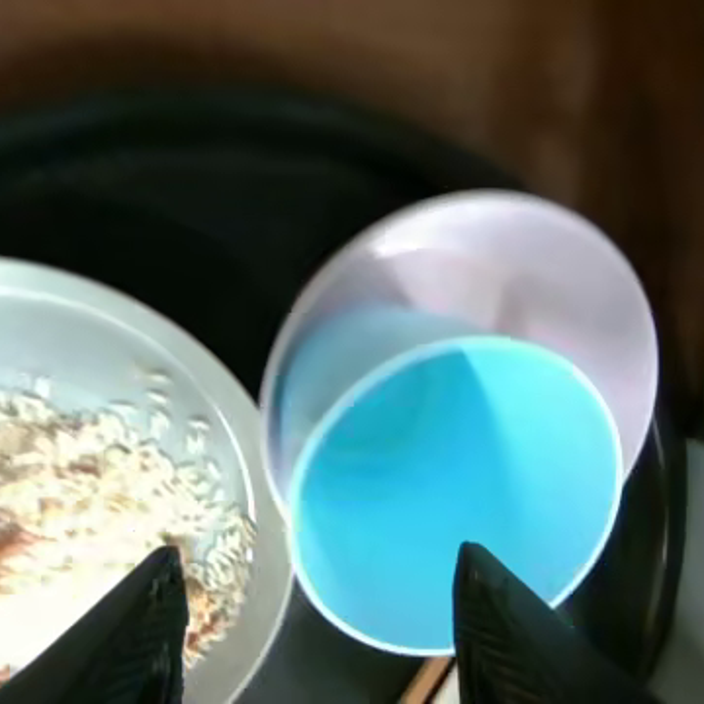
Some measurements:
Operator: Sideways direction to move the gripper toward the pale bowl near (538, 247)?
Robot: right
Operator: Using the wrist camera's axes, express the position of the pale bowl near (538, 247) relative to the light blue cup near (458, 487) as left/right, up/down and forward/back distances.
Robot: 2.1 cm to the right, then 6.9 cm up, then 0.8 cm back
